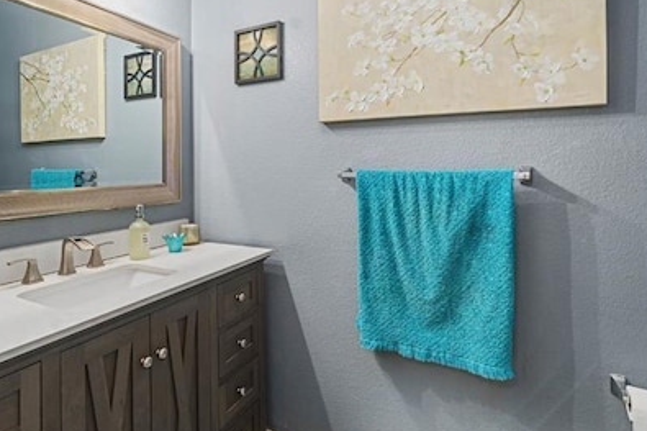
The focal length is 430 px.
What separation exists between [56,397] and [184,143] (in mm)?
1182

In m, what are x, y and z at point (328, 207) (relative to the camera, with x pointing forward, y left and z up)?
(1.66, -0.01, 0.04)

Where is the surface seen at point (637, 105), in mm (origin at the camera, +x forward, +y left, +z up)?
(1215, -868, 311)

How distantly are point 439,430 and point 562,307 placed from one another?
589mm

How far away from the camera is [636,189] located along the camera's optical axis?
1246 mm

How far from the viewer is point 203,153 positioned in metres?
1.91

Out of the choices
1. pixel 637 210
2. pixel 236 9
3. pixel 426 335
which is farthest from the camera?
pixel 236 9

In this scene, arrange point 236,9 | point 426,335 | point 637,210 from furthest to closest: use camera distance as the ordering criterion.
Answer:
point 236,9
point 426,335
point 637,210

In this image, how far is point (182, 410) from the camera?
1320 millimetres

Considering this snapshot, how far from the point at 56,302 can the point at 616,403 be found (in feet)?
5.46

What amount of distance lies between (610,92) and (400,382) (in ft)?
3.75

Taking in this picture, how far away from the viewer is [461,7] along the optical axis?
134 centimetres

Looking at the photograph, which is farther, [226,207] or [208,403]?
[226,207]

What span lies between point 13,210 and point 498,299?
1521 mm

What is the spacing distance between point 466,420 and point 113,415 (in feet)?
3.57

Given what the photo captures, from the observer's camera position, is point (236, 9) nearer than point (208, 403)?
No

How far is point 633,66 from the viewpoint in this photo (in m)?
1.21

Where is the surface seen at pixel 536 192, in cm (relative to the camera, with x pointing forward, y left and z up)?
(135, -65, 8)

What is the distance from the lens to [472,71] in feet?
4.43

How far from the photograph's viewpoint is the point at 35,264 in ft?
4.29

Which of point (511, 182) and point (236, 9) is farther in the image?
point (236, 9)

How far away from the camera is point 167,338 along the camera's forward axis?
126 cm

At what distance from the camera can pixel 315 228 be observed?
1695 millimetres
